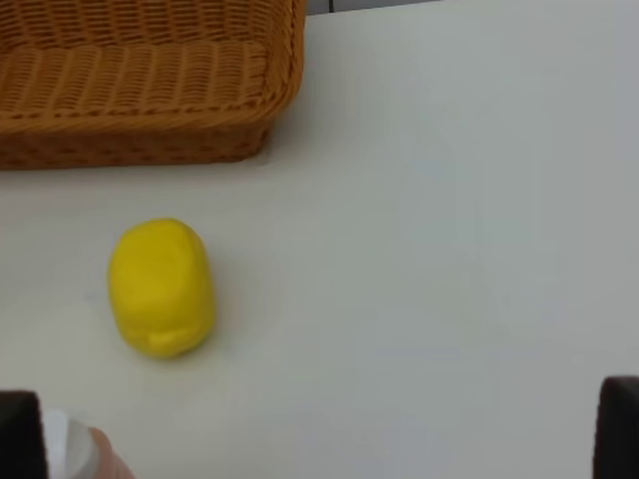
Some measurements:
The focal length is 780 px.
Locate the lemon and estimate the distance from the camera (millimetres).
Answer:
(162, 287), 408 mm
